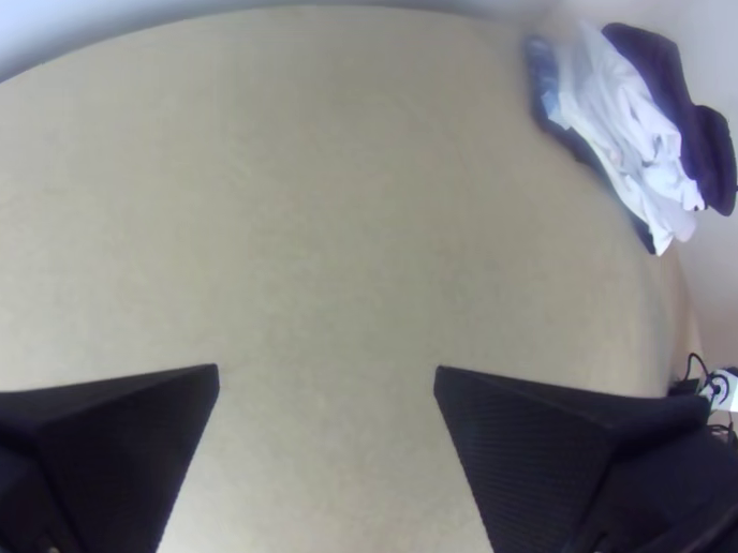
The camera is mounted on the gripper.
(1) Along the viewing direction, how far away is the spot at 235,203?
Solution: roughly 23.0 centimeters
(2) Which would the camera see as farther away: the spot at 11,364 or the spot at 345,26?
Solution: the spot at 345,26
(3) Less than 10 centimeters between the lens and the spot at 153,62? True or false?
Solution: false
(4) For this photo, is the spot at 377,403 or the spot at 638,352 closer to the camera?
Solution: the spot at 377,403
(5) Estimate depth: the spot at 75,86.
Solution: roughly 19.8 centimeters
